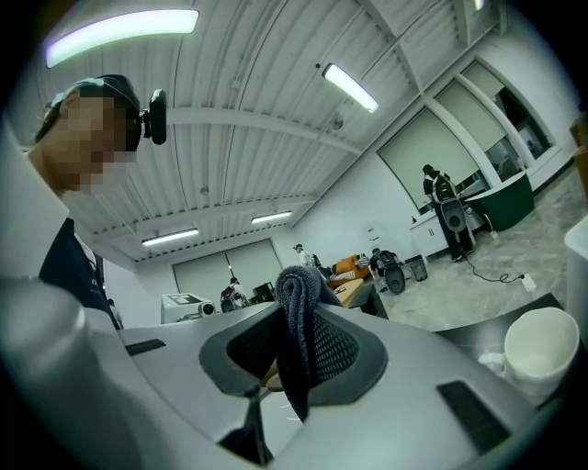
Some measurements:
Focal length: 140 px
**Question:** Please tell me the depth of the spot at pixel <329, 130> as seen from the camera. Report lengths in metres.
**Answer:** 2.14 meters.

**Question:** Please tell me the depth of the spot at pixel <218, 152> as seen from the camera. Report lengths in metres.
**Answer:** 1.67 meters.

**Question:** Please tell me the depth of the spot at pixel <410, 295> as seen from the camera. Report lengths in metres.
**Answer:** 1.51 meters.

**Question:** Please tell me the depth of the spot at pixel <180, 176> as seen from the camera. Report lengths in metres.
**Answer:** 1.65 meters.

